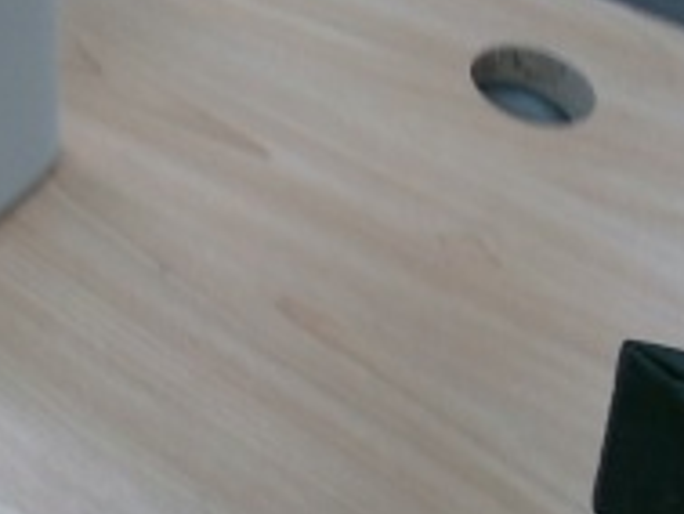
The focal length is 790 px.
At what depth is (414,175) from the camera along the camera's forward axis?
284 millimetres

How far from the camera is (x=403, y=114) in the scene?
1.002ft

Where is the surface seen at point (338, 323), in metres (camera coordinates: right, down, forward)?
(-0.002, 0.020, 0.234)

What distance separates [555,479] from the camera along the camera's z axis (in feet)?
0.713

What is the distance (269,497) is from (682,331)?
0.477ft

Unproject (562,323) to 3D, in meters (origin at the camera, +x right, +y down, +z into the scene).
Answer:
(0.066, 0.021, 0.255)

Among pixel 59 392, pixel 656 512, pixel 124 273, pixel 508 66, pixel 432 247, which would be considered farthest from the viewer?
pixel 508 66

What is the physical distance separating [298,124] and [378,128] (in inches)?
1.16

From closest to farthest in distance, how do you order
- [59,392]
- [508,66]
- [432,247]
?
[59,392] → [432,247] → [508,66]

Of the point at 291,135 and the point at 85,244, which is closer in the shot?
the point at 85,244

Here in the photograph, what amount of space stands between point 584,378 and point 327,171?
10.5 cm

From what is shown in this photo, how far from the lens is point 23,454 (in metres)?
0.184

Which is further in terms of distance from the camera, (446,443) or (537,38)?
(537,38)

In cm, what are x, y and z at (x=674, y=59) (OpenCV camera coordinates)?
(13.6, -8.1, 36.8)

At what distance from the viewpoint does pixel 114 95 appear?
0.277 m

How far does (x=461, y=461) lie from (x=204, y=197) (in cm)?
11.4

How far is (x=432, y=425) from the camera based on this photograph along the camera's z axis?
21.9 cm

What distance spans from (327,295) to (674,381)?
0.159m

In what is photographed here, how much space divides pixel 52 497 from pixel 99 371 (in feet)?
0.125

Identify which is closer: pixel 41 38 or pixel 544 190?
pixel 41 38

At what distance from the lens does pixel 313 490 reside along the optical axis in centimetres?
19.8

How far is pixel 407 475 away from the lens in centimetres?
20.7

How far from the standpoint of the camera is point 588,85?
343mm
